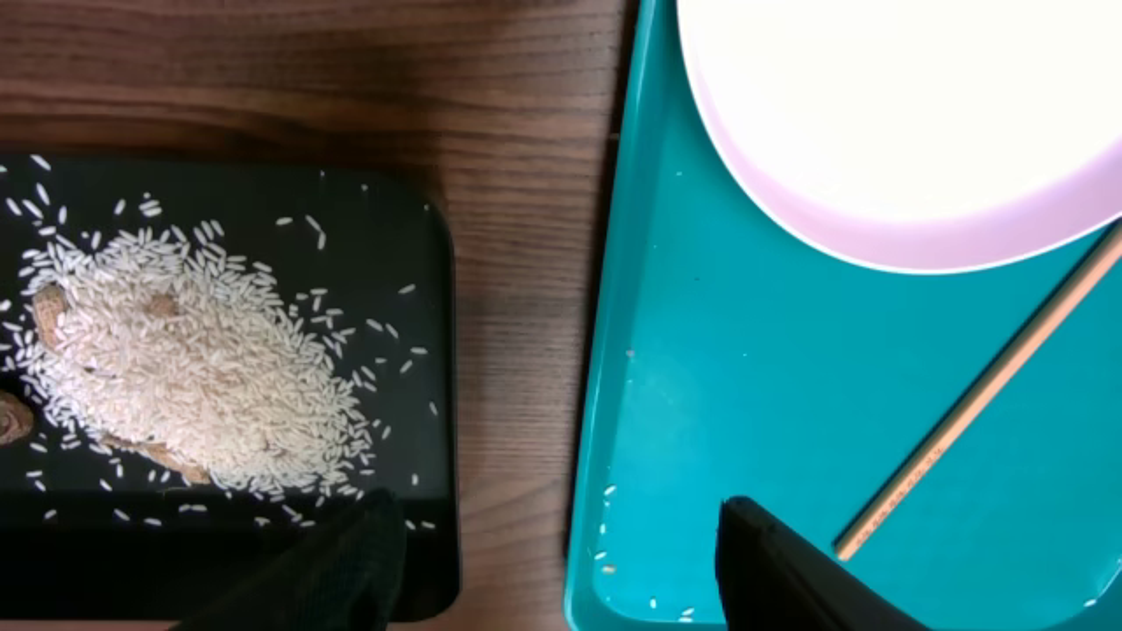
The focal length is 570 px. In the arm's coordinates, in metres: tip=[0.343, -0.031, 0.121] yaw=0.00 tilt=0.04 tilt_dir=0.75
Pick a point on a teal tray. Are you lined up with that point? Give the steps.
Teal tray: pixel (784, 360)
Spot straight below the gripper: (551, 265)
Error right in the picture ~ 0.094 m
Error up in the picture ~ -0.040 m
Picture right, in the arm's axes = (cos(yaw), sin(yaw)) = (cos(0.00), sin(0.00)) = (1.000, 0.000)
Picture up, in the arm's axes = (-sin(yaw), cos(yaw)) = (0.000, 1.000)
Move = error right * picture right + error up * picture up = 0.094 * (1.000, 0.000) + (-0.040) * (0.000, 1.000) = (0.094, -0.040) m
Target = tip + move = (0.343, -0.031) + (0.094, -0.040) = (0.437, -0.071) m
Distance to move = sqrt(0.094**2 + (-0.040)**2) = 0.102 m
Lined up (within 0.02 m)? 0.102 >= 0.02, so no
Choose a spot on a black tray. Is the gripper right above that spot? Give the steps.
Black tray: pixel (92, 568)
Spot straight below the gripper: (551, 265)
Error right in the picture ~ -0.197 m
Error up in the picture ~ -0.131 m
Picture right, in the arm's axes = (cos(yaw), sin(yaw)) = (cos(0.00), sin(0.00)) = (1.000, 0.000)
Picture up, in the arm's axes = (-sin(yaw), cos(yaw)) = (0.000, 1.000)
Move = error right * picture right + error up * picture up = -0.197 * (1.000, 0.000) + (-0.131) * (0.000, 1.000) = (-0.197, -0.131) m
Target = tip + move = (0.343, -0.031) + (-0.197, -0.131) = (0.146, -0.162) m
Distance to move = sqrt((-0.197)**2 + (-0.131)**2) = 0.237 m
Lined up (within 0.02 m)? 0.237 >= 0.02, so no
